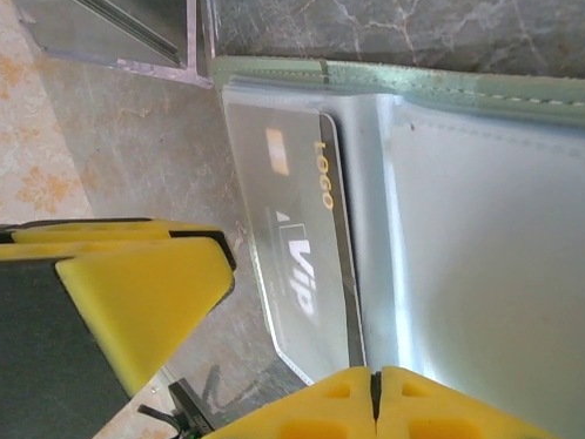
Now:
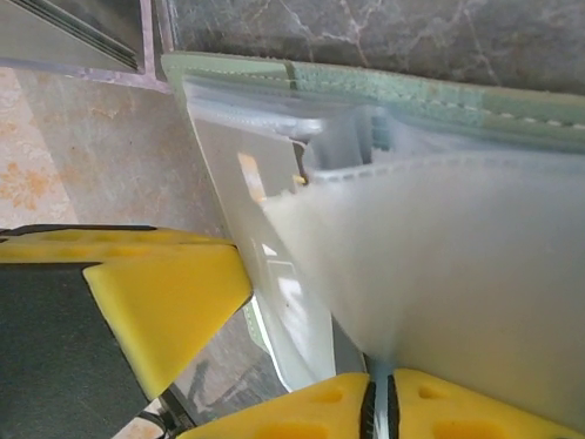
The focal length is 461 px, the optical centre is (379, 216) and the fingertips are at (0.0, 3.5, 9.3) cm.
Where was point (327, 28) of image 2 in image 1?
[374, 17]
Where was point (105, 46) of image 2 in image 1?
[150, 41]
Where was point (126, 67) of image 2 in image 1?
[168, 61]
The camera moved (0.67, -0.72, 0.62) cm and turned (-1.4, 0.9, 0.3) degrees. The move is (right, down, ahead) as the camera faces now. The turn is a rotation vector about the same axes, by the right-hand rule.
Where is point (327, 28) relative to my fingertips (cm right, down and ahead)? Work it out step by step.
Same point in image 1: (374, 17)
Lens distortion: small
Corrected for the turn = (374, 17) rotated by (1.4, -0.9, -0.3) degrees = (366, 3)
Disparity in x = 366 - 327 = 39 px
Pixels from centre = 366 - 379 = -13 px
Depth = (focal length · move right - pixels from centre · move ahead) / disparity = (461 · 0.67 - (-13) · 0.62) / 39 = (308.87 - (-8.06)) / 39 = 316.93 / 39 = 8.1 cm
Right of the camera = (x - centre x) · depth / focal length = (327 - 379) · 8.1 / 461 = -0.9 cm
Down from the camera = (y - centre y) · depth / focal length = (28 - 216) · 8.1 / 461 = -3.3 cm
Offset = (right, down, depth) - fingertips = (-0.9, -3.3, 8.1) - (0.0, 3.5, 9.3) = (-0.9, -6.8, -1.2) cm
If I closed now, would that point be between the fingertips? no
